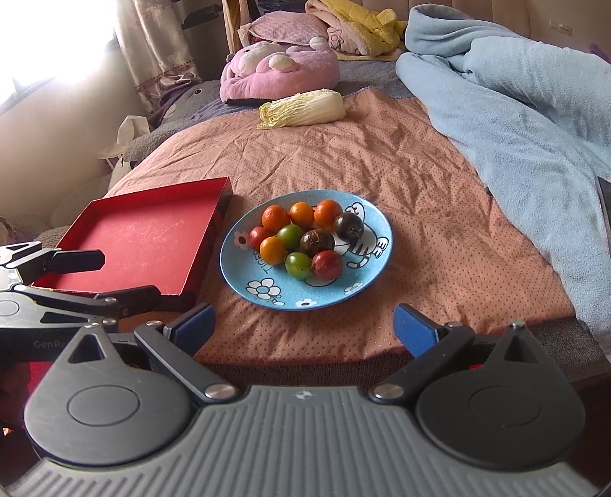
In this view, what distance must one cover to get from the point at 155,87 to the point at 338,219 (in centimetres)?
171.4

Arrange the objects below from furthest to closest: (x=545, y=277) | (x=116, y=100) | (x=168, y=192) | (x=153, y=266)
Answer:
(x=116, y=100), (x=168, y=192), (x=153, y=266), (x=545, y=277)

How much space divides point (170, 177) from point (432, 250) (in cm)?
51.1

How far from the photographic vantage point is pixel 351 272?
313 millimetres

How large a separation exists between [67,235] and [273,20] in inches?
52.84

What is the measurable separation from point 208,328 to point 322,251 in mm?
209

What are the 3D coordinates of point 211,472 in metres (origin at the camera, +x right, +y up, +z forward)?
(-0.015, -0.038, 0.033)

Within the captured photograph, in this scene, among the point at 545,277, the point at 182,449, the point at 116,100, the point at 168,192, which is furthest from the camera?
the point at 116,100

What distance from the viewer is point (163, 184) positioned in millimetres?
533

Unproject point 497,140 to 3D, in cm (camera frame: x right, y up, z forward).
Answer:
(29.4, 15.2, 34.6)

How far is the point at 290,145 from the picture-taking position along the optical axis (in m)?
0.540

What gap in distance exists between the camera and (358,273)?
0.306 m

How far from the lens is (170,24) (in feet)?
3.832

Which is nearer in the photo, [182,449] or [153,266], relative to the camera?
[182,449]

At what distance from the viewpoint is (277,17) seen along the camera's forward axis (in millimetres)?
1131

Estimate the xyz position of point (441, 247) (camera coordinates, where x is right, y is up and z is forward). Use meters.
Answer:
(0.158, -0.009, 0.303)

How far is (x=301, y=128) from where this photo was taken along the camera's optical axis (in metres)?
0.592

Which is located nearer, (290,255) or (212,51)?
(290,255)

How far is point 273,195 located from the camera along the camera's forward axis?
0.445 metres

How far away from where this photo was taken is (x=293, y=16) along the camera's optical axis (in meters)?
1.118

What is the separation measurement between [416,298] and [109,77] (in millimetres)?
1832

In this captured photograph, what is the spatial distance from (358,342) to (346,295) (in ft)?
0.150

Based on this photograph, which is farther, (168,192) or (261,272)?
(168,192)
